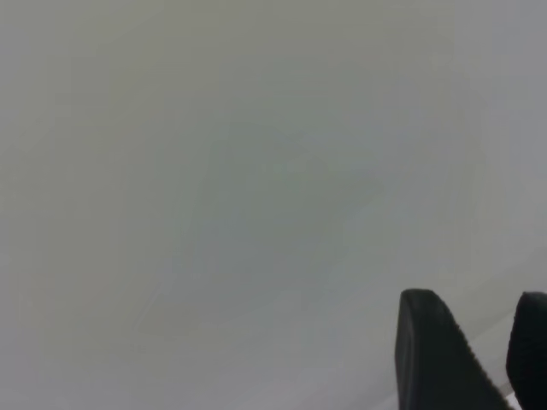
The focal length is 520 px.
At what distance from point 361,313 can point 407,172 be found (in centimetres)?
15.5

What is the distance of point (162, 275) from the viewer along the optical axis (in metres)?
0.40

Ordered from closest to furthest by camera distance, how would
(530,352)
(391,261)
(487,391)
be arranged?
(487,391) < (530,352) < (391,261)

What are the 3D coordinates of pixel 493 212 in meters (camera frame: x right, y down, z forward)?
(0.209, 0.001, 0.515)

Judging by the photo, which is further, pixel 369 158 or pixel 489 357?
pixel 489 357

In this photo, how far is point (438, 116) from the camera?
1.407ft

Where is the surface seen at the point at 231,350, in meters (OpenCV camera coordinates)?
(-0.043, 0.127, 0.477)

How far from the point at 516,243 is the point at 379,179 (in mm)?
201

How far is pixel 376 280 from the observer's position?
0.51 metres

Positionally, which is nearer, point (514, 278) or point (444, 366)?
point (444, 366)

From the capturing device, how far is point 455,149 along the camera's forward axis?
457 mm

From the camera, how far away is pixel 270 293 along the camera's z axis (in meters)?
0.46

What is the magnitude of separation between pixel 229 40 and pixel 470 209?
0.30m

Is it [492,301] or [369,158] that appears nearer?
[369,158]

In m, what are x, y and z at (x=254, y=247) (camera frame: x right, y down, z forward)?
(-0.020, 0.029, 0.424)

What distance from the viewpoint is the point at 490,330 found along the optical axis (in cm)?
60.8

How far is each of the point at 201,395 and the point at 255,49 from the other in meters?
0.32

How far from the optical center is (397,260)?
0.50m

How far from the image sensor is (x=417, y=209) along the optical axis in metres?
0.48

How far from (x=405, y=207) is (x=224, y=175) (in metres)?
0.18

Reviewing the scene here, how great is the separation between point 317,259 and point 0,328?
0.821 feet

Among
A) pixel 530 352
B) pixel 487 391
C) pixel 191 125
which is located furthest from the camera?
pixel 191 125

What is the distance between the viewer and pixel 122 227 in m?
0.36
